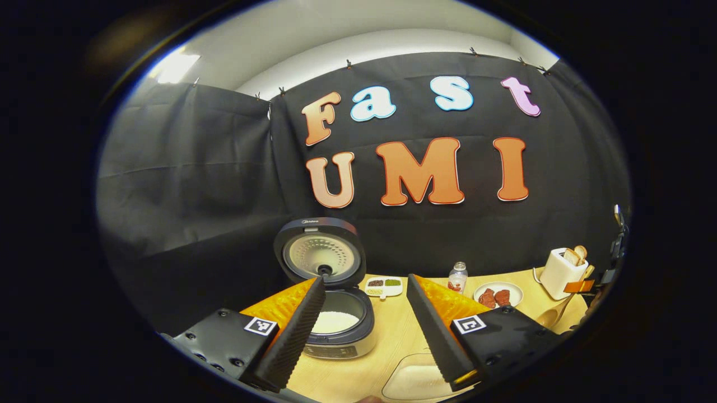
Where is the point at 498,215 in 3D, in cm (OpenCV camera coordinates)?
(57.7, 6.4, 58.8)

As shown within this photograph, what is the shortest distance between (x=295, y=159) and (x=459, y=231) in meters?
1.057

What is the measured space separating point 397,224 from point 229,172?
0.934 m

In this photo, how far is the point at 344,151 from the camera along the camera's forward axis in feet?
2.909

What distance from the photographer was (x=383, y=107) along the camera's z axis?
0.749m

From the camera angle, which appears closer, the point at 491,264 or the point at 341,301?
the point at 341,301

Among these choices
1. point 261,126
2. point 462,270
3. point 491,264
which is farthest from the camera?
point 261,126

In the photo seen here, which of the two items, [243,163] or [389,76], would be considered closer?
[389,76]

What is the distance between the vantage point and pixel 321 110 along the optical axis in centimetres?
93.1

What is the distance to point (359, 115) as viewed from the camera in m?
0.818

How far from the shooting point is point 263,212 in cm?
95.4

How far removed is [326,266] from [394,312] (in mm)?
347

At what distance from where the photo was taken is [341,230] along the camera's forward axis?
390 millimetres

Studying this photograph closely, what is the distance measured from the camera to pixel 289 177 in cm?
111.5

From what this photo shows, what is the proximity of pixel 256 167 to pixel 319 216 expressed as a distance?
1.768 ft

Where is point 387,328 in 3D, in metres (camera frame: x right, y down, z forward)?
(0.093, 0.489, 0.461)

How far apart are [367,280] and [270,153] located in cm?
109.5

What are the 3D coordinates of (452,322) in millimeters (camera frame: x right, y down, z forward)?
(49, 73, 65)

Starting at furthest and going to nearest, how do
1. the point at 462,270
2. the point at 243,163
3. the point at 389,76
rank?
the point at 243,163
the point at 389,76
the point at 462,270

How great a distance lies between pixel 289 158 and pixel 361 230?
72.0cm

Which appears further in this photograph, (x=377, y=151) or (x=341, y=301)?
(x=377, y=151)

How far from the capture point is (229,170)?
77.6 centimetres

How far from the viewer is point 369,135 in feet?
2.651
